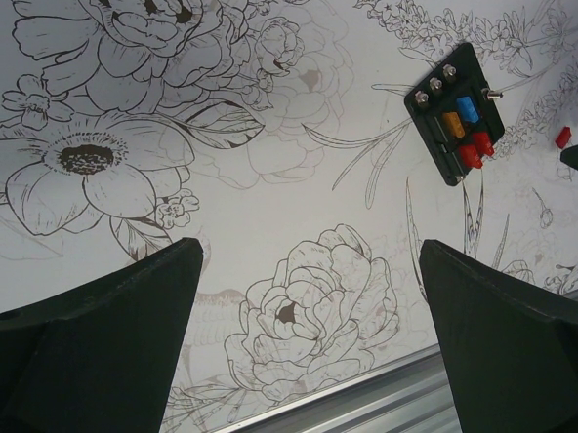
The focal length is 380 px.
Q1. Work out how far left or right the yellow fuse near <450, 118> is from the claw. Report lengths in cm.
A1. Should be 9.7 centimeters to the right.

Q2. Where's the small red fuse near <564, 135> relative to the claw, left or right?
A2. I'm going with right.

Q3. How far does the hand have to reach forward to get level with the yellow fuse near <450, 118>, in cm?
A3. Around 12.1 centimeters to go.

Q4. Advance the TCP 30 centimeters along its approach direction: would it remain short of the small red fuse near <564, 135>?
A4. No.

